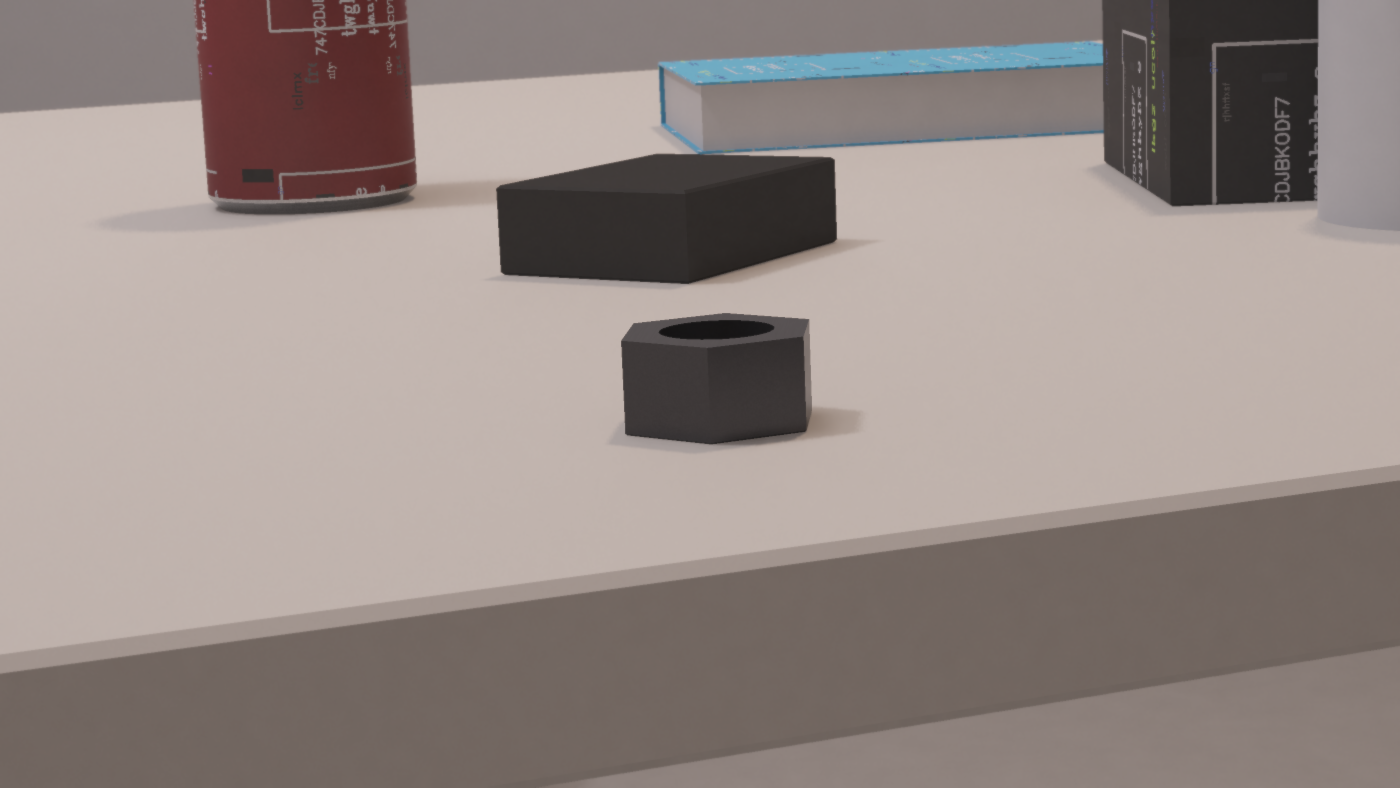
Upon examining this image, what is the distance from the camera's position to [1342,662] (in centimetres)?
310.1

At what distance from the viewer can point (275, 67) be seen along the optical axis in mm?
806

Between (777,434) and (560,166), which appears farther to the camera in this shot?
(560,166)

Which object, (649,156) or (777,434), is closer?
(777,434)

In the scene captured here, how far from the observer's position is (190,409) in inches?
20.04

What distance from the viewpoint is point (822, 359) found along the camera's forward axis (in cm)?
53.5

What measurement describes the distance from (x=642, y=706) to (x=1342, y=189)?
0.377 meters

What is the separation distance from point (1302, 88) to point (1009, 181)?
0.113 m

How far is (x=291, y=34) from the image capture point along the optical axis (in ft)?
2.637

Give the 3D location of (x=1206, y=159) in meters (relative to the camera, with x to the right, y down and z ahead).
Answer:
(0.143, -0.066, 0.748)

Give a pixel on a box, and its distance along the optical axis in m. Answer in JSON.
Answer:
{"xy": [666, 217], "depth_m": 0.641}

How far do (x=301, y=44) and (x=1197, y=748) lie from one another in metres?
2.172

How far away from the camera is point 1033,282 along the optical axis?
62.4 centimetres

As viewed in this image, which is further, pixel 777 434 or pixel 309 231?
pixel 309 231

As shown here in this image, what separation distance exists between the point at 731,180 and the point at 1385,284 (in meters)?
0.160

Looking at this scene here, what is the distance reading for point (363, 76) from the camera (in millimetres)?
814

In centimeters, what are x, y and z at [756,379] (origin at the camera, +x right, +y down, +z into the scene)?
(1.0, -0.3, 45.9)

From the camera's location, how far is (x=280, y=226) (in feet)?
2.589
